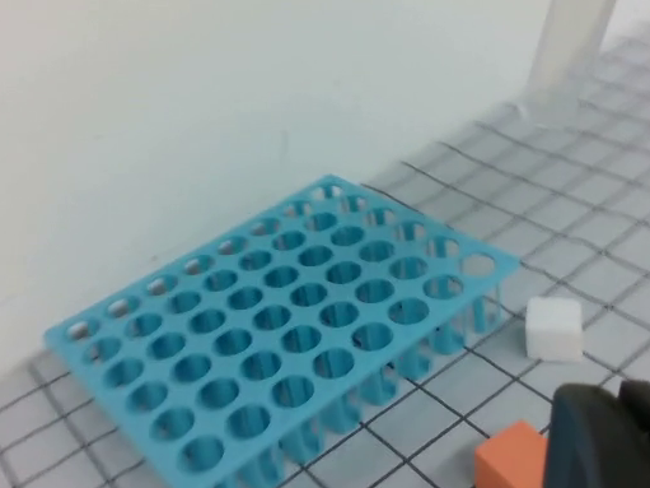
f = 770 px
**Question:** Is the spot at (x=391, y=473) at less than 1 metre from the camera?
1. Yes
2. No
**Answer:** 1. Yes

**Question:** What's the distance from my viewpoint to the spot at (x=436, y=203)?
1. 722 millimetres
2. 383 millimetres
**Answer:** 1. 722 millimetres

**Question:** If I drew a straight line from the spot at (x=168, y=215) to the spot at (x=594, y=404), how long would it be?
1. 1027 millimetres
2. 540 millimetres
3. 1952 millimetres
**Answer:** 2. 540 millimetres

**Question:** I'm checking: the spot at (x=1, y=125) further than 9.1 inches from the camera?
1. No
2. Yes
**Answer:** 2. Yes

